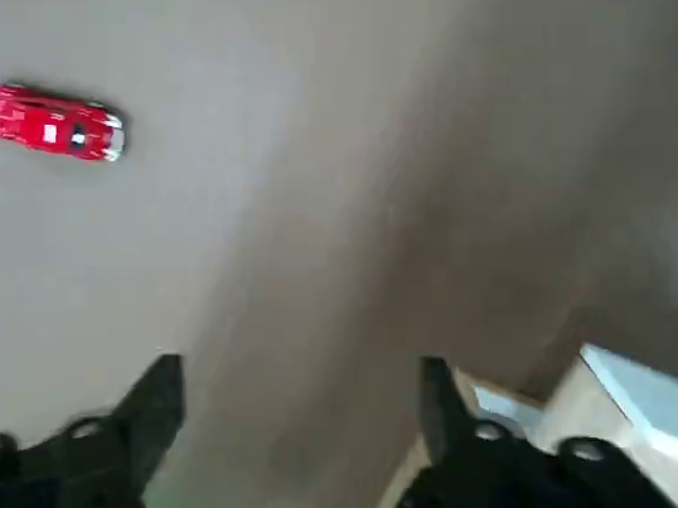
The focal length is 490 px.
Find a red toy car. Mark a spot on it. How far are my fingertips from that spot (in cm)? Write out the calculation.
Where the fingertips would meet: pixel (303, 371), depth ≈ 15.6 cm
Red toy car: pixel (54, 124), depth ≈ 37.8 cm
Ahead = object depth − fingertip depth = 37.8 − 15.6 = 22.2 cm
Right of the fingertips ≈ -20.6 cm
Down from the fingertips ≈ -11.9 cm
Distance = √(ahead² + right² + down²) = √(22.2² + (-20.6)² + (-11.9)²) = 32.5 cm
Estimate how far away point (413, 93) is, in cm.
38.1
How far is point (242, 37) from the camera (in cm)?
37.8
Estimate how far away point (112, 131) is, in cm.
39.6
